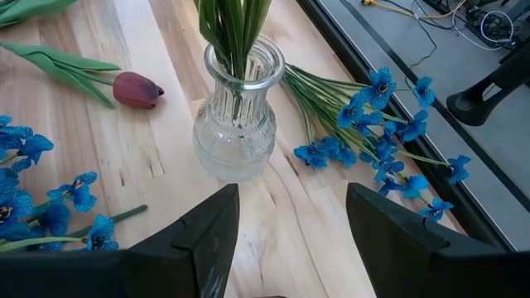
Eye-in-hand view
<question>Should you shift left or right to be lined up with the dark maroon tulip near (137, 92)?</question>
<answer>left</answer>
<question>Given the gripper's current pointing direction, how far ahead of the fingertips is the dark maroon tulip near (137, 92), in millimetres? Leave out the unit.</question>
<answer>182</answer>
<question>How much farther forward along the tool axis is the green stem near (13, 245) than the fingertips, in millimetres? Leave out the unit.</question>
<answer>47</answer>
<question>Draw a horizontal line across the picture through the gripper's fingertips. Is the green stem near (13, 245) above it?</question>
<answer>no</answer>
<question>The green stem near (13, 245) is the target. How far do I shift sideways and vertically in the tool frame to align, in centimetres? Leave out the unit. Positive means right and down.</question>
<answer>[-18.0, 6.5]</answer>
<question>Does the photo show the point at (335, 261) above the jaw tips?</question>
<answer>no</answer>
